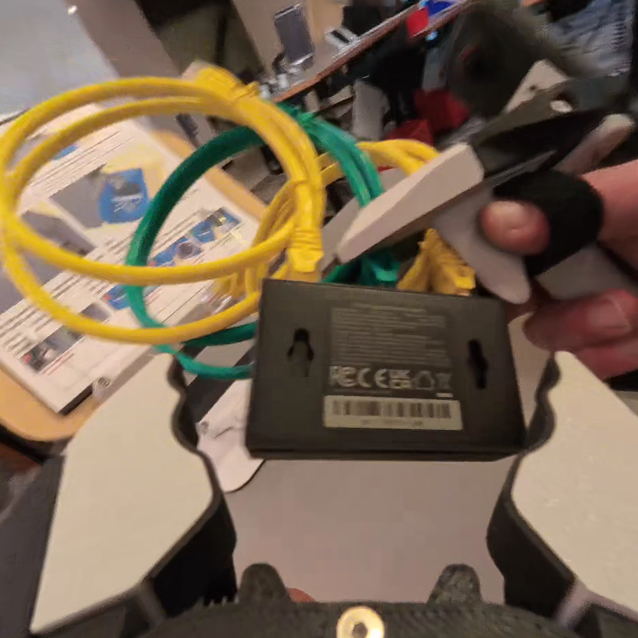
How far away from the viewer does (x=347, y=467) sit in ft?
1.22

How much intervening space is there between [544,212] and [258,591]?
0.453ft

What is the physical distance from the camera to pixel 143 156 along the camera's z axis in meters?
0.51

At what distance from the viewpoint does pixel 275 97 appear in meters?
2.56

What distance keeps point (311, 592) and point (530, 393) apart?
261mm

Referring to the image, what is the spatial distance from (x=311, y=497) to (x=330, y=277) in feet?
0.96

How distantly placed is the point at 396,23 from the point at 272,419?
10.486 ft

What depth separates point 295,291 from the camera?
12.2 centimetres

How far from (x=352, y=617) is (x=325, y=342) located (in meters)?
0.08

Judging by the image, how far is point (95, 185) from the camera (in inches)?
19.01

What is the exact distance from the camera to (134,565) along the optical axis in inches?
2.33

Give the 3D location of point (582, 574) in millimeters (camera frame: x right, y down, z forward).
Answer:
(41, 39, 49)

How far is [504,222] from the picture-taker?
0.425ft

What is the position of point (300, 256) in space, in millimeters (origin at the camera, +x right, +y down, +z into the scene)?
(-5, -20, 135)

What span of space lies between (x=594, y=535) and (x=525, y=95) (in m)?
0.21

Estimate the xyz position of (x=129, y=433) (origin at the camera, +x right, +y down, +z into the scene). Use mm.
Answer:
(-42, 26, 89)

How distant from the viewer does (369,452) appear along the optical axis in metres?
0.10

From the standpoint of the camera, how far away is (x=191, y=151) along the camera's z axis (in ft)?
1.72
